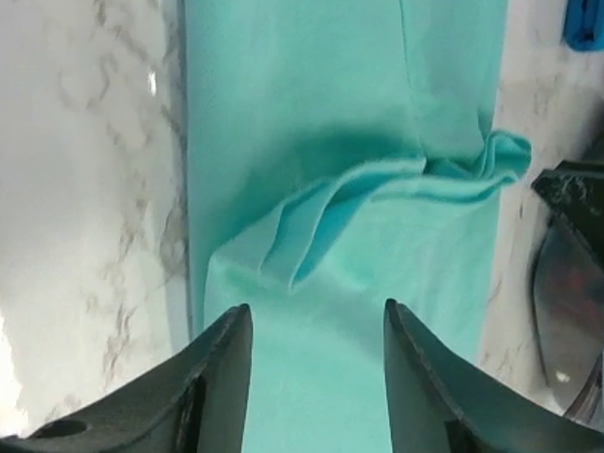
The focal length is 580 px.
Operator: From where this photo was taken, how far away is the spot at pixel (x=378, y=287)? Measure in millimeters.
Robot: 264
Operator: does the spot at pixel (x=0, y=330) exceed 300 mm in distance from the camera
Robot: nope
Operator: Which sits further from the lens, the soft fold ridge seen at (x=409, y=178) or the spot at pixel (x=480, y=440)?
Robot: soft fold ridge seen at (x=409, y=178)
